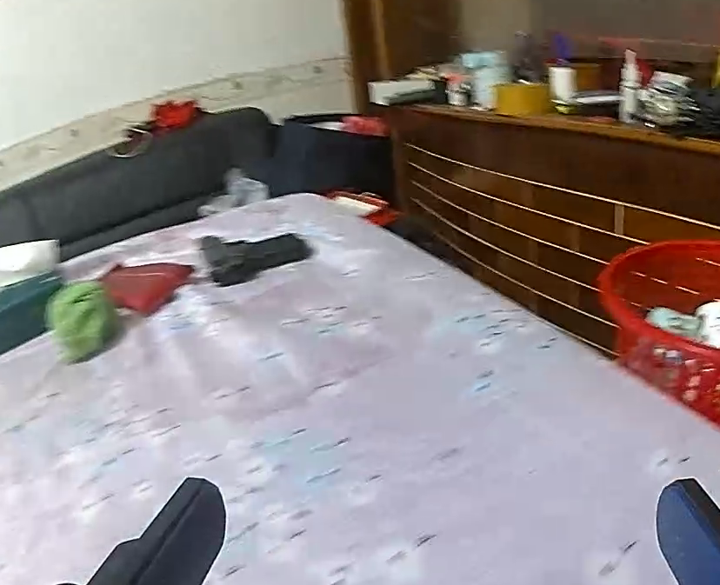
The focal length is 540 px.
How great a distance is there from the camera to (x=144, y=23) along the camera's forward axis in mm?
1558

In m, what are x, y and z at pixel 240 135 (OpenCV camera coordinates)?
(-0.386, -0.495, 1.615)

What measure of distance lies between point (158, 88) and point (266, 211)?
1178 mm

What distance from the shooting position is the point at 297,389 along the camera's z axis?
0.365 metres

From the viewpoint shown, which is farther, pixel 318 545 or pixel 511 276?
pixel 511 276

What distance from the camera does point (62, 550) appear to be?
0.250 metres

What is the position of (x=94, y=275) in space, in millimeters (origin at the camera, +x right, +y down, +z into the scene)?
(-352, -27, 645)

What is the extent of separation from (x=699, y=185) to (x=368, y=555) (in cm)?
62.2

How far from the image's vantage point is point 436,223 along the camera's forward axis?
1288mm

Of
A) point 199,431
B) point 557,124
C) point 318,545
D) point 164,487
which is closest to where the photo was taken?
point 318,545

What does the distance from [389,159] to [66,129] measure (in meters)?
1.105

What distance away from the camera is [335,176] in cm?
145.6

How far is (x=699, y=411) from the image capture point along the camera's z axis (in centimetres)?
28.2

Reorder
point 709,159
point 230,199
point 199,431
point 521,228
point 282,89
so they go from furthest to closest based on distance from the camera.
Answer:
point 282,89
point 230,199
point 521,228
point 709,159
point 199,431

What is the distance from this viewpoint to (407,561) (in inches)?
8.71

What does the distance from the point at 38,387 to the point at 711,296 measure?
62.1 centimetres

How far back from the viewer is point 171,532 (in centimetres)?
8.9

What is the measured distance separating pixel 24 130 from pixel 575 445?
1.897 meters

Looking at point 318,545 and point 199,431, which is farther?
point 199,431

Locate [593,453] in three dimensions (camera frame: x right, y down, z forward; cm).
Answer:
(12.2, 8.5, 25.4)

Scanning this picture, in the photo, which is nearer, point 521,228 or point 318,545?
point 318,545

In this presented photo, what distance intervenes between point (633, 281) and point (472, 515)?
25.8 centimetres

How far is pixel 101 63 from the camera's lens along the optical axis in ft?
5.079
